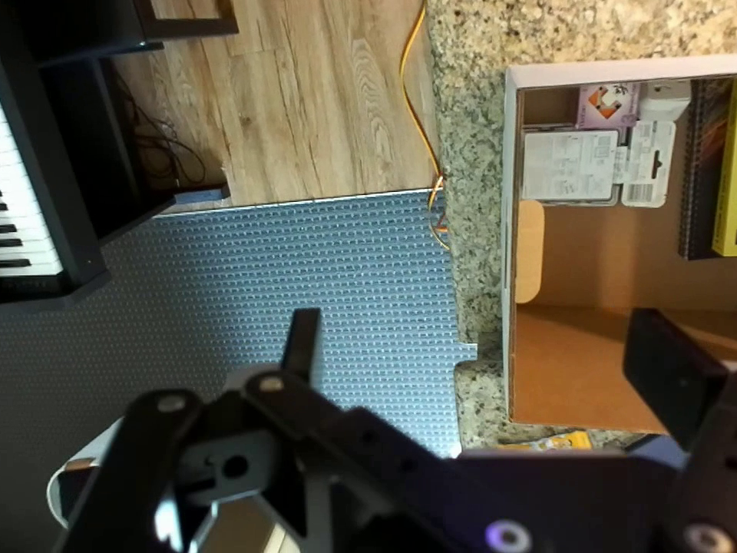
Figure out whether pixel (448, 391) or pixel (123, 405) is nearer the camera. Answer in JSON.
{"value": "pixel (448, 391)"}

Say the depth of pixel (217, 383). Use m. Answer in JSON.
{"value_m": 2.04}

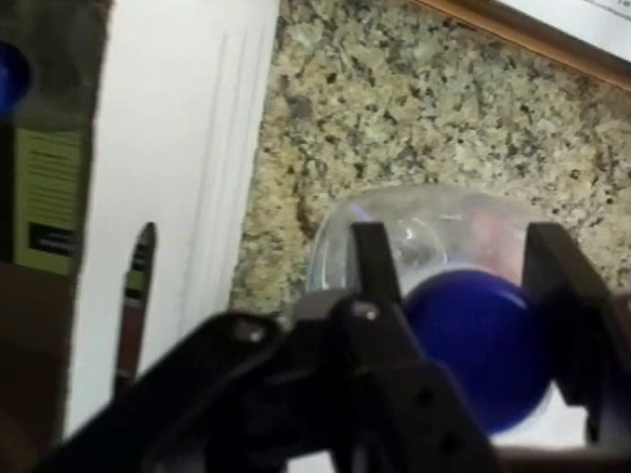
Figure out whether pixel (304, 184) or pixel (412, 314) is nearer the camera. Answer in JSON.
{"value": "pixel (412, 314)"}

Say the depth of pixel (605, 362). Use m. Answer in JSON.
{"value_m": 0.12}

